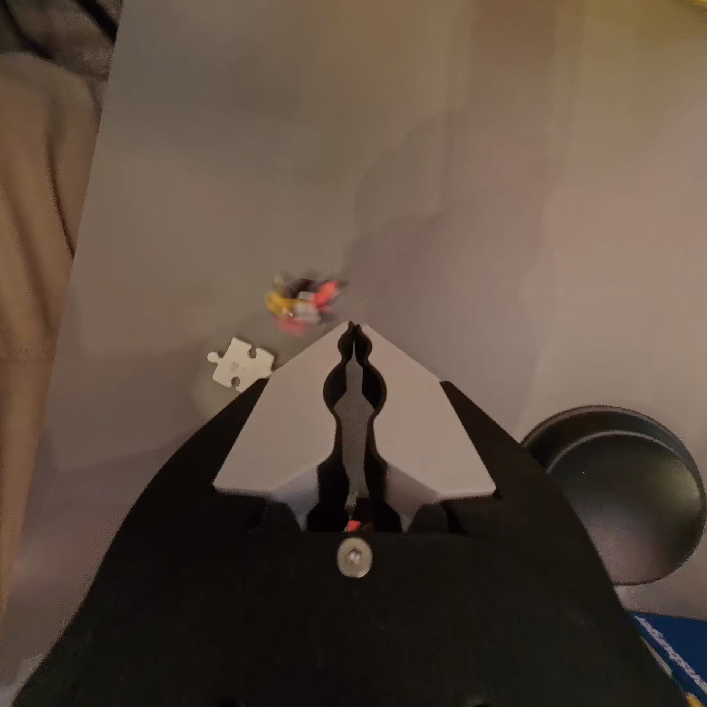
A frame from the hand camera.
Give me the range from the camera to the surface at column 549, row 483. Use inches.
About 2.6 in.
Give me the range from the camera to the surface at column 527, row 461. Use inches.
About 2.8 in.
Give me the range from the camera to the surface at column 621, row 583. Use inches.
About 5.5 in.
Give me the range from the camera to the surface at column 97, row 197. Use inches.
About 6.9 in.
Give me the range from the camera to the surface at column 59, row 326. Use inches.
About 7.5 in.
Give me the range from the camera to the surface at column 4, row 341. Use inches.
About 7.3 in.
